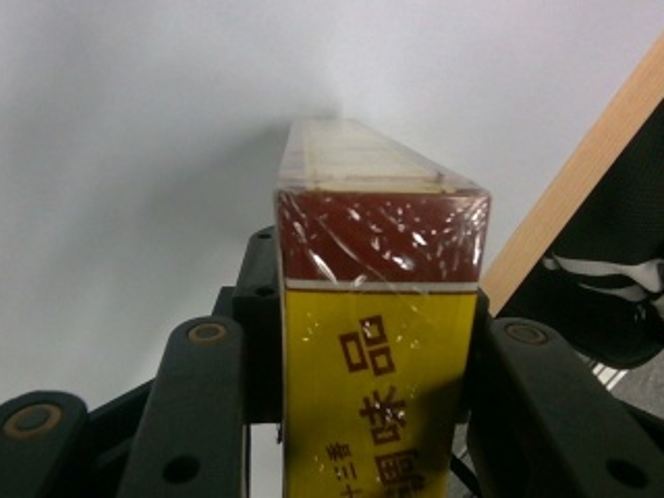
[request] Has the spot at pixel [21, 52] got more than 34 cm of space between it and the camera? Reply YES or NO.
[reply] NO.
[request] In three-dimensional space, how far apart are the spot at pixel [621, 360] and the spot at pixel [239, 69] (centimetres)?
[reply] 44.5
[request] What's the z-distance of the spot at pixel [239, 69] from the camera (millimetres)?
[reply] 163
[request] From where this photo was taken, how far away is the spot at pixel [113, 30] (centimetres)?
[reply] 15.1
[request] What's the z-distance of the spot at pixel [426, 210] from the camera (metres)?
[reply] 0.061
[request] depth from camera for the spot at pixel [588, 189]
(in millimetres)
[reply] 228
